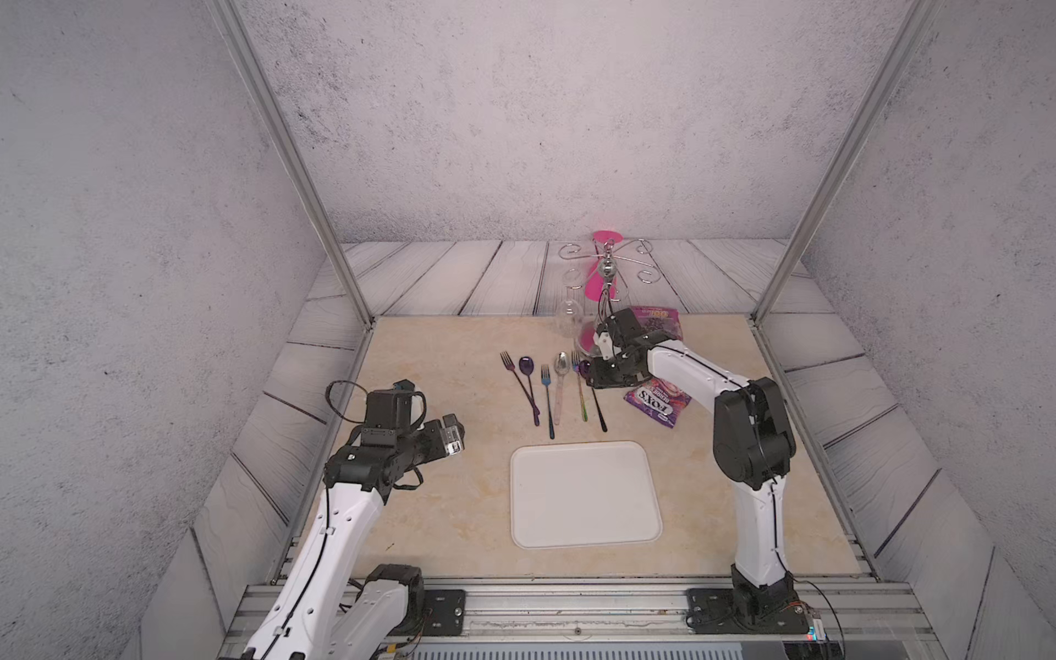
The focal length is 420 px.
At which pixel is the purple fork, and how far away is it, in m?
(506, 358), 1.129 m
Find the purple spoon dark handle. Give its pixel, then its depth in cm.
(526, 364), 110.9 cm
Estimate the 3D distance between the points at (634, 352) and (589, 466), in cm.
31.8
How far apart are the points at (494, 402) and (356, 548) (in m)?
0.585
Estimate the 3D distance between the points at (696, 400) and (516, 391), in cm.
53.1
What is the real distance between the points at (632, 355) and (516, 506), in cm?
40.7
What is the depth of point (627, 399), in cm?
104.4
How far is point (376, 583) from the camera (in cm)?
64.0
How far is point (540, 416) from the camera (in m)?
1.021
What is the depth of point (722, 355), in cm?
113.8
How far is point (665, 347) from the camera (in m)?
0.696
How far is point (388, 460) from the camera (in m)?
0.546
